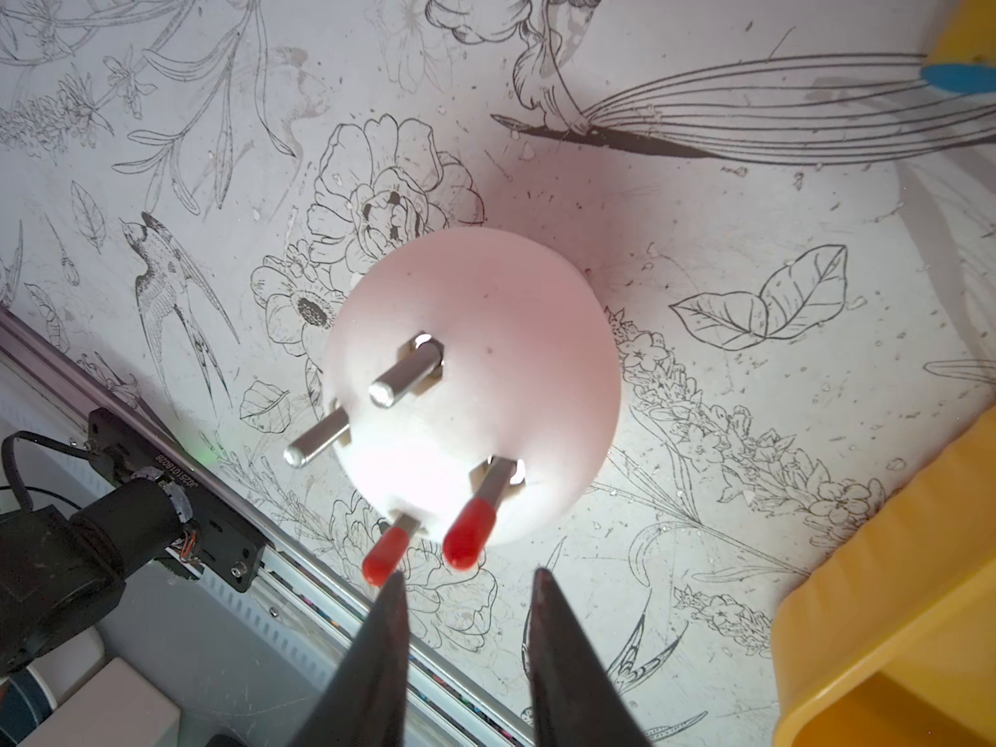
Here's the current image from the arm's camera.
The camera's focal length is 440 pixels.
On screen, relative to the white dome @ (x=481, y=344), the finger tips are lower.
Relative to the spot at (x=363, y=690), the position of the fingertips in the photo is higher.
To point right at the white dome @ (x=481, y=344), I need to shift 0.3 cm right and 3.1 cm up.
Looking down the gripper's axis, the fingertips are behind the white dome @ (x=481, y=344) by 5.3 cm.
